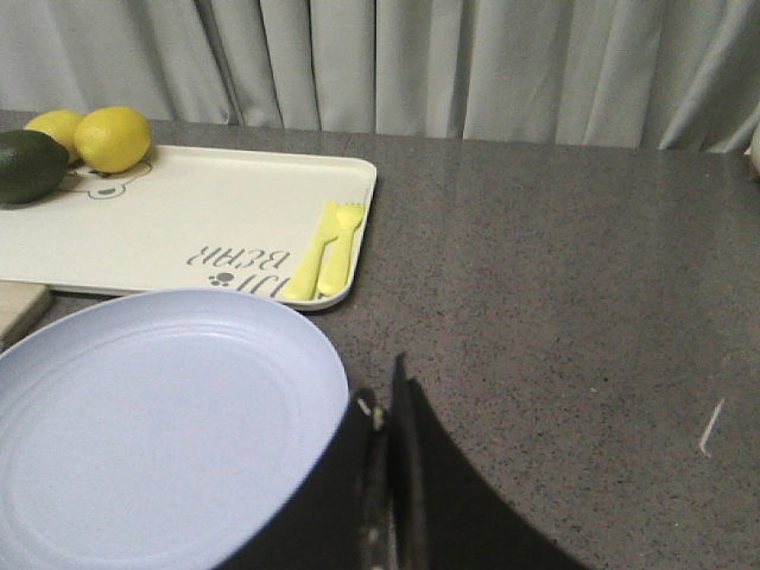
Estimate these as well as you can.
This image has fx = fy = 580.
the plate at (170, 415) horizontal side vs hand ... left
the wooden cutting board at (25, 302) depth from viewpoint (cm) ... 43.2
L/R of the wooden cutting board at (25, 302) w.r.t. gripper ... left
